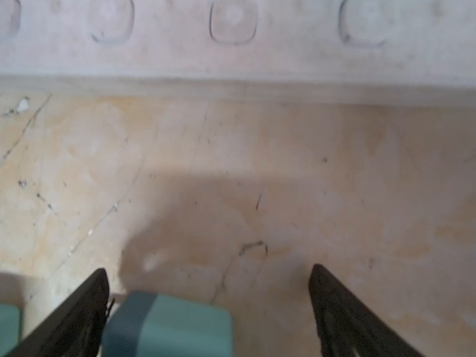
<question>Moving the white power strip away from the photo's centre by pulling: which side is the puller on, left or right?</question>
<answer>right</answer>
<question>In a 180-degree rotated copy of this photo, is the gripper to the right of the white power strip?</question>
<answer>yes</answer>
